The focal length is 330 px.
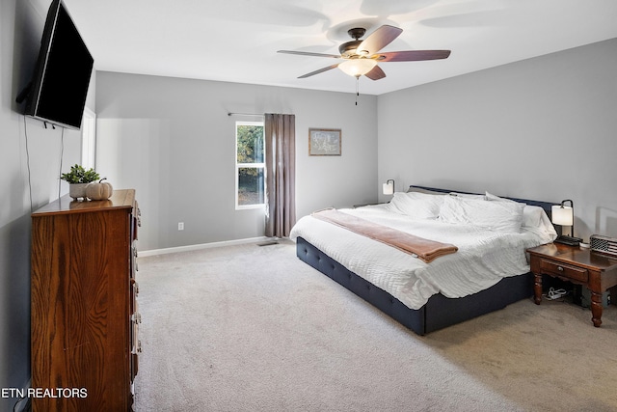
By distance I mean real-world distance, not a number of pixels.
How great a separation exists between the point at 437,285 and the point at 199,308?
2.09 meters

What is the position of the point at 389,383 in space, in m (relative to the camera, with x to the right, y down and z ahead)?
(0.50, 1.08, 2.02)

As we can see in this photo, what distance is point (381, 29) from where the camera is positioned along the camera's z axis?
2271mm

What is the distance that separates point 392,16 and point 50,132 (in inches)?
104

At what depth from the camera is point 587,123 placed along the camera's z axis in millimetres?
3297

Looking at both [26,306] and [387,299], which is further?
[387,299]

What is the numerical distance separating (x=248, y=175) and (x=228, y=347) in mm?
3279

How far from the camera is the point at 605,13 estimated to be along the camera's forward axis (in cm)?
259

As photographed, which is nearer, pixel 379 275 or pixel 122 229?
pixel 122 229

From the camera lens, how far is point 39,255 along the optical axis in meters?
1.51

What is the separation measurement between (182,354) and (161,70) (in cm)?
354

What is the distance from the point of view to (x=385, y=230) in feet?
11.3

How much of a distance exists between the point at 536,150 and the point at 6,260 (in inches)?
183

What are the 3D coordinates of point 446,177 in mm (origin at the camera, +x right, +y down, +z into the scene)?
(2042, -427, 4898)

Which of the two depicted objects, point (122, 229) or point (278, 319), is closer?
point (122, 229)

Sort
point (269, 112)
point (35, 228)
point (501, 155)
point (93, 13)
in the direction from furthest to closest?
point (269, 112)
point (501, 155)
point (93, 13)
point (35, 228)

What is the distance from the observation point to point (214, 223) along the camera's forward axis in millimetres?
5035

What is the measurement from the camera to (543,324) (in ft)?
8.96

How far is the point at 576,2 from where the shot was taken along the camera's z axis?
2.41 metres

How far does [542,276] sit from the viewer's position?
324 centimetres

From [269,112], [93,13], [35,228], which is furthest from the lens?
[269,112]

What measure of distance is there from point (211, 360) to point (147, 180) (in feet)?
10.1

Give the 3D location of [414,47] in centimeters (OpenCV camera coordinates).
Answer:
(108, -162, 339)
